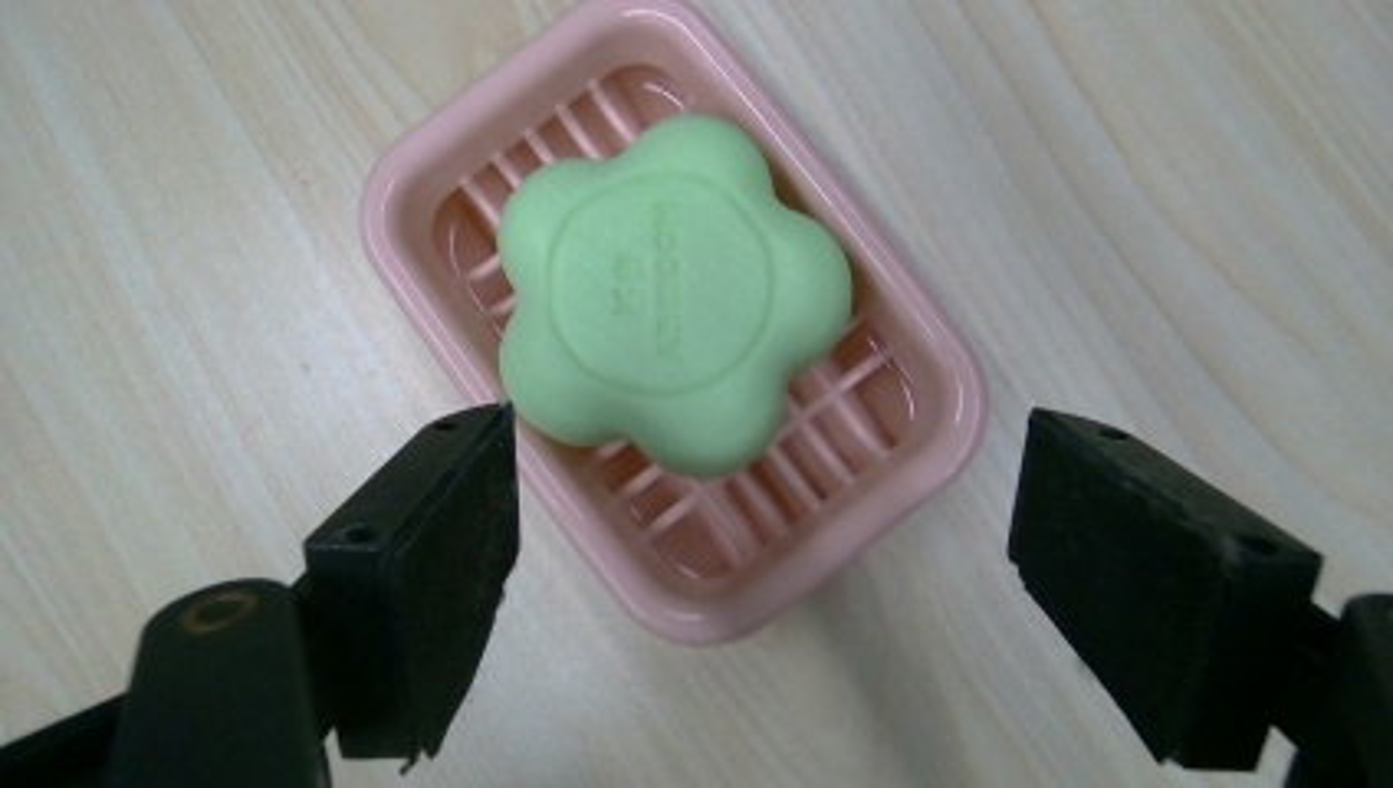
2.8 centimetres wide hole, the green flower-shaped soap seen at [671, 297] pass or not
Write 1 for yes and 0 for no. 0
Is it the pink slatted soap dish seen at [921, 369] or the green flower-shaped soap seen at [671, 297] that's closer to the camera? Looking at the pink slatted soap dish seen at [921, 369] and the green flower-shaped soap seen at [671, 297], what sits nearer the lens is the green flower-shaped soap.
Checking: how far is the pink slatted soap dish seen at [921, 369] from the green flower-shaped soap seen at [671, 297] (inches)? Going straight from the pink slatted soap dish seen at [921, 369] to the green flower-shaped soap seen at [671, 297] covers 2.1 inches.
